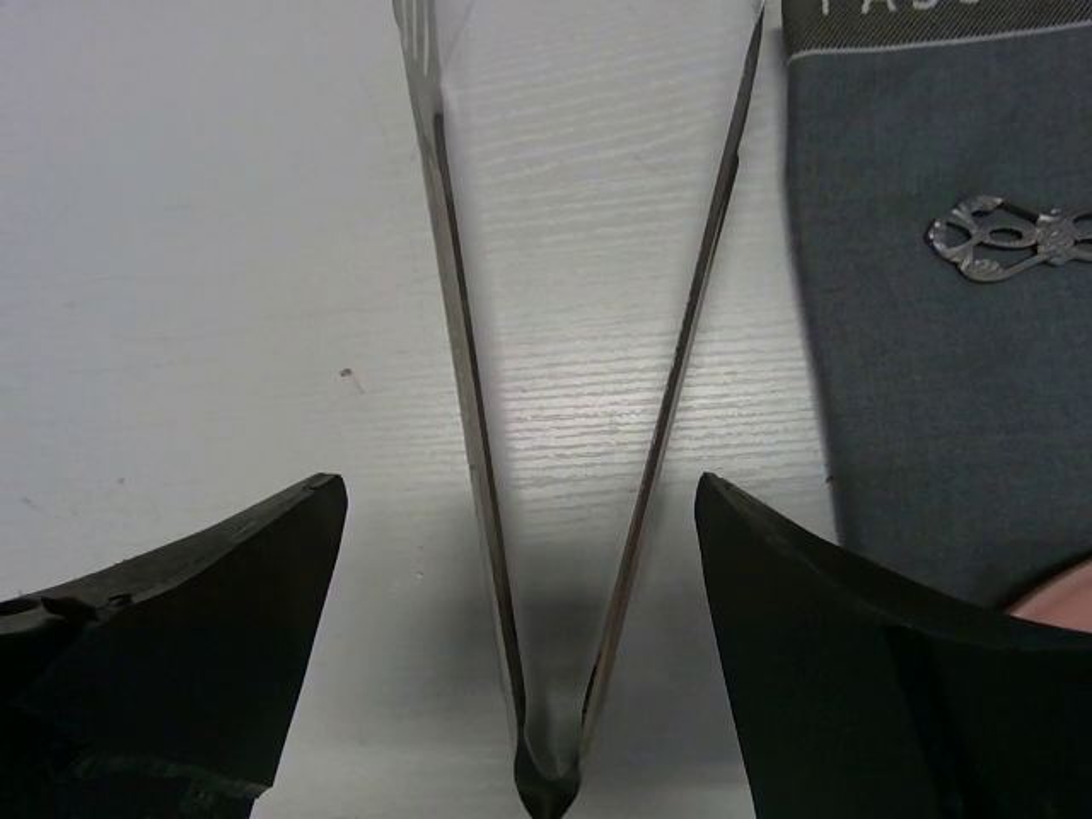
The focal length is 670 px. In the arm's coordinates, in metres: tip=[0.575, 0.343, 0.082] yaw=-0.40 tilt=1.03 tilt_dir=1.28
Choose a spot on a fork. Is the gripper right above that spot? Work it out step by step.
Fork: at (1007, 236)
Where the gripper would land: (557, 497)
Error right in the picture ≈ 0.128 m
Error up in the picture ≈ 0.074 m
Picture right, in the arm's axes = (cos(yaw), sin(yaw)) = (cos(-0.40), sin(-0.40)) = (0.921, -0.389)
Picture up, in the arm's axes = (-sin(yaw), cos(yaw)) = (0.389, 0.921)
Move = error right · picture right + error up · picture up = 0.128 · (0.921, -0.389) + 0.074 · (0.389, 0.921) = (0.147, 0.018) m
Target = tip + move = (0.575, 0.343) + (0.147, 0.018) = (0.722, 0.361) m
Distance to move = √(0.147² + 0.018²) = 0.148 m
Lined up (within 0.02 m)? 0.148 ≥ 0.02, so no
